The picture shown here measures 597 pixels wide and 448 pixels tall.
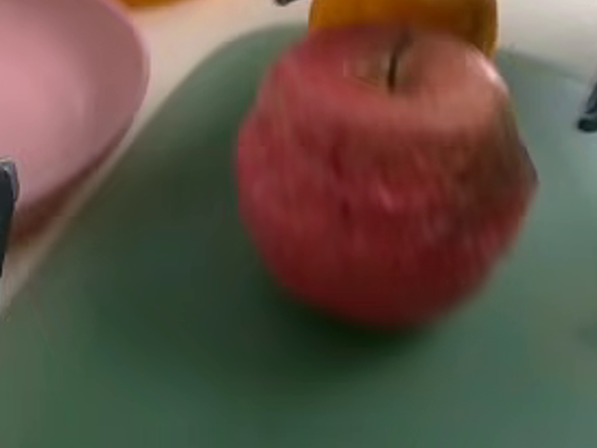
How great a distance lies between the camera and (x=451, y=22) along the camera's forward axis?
283mm

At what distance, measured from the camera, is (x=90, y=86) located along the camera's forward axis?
0.30 meters

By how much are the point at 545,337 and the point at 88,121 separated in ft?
0.52

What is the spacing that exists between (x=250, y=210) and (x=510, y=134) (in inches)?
2.62

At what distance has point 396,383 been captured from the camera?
0.23 m

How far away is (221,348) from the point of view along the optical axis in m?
0.23

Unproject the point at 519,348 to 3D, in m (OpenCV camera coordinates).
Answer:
(0.059, 0.033, 0.241)

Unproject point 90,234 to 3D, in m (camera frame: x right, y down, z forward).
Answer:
(-0.063, 0.003, 0.260)

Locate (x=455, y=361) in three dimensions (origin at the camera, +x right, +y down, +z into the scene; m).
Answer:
(0.041, 0.035, 0.235)

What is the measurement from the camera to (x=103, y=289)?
9.56 inches

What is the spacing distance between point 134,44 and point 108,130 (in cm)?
4.4

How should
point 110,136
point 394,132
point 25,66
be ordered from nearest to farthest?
point 394,132
point 110,136
point 25,66

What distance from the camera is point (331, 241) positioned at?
0.675 ft

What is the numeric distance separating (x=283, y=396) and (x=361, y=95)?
78 mm

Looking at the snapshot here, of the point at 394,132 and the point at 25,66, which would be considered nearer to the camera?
the point at 394,132

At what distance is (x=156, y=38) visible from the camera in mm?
357

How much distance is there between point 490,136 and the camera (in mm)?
204

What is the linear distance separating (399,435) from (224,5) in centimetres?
23.6

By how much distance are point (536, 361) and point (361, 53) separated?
9.4 centimetres

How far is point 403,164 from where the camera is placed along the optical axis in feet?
0.65

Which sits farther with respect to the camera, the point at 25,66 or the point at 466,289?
the point at 25,66

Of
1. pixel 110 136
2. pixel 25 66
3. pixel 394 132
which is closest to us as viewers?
pixel 394 132
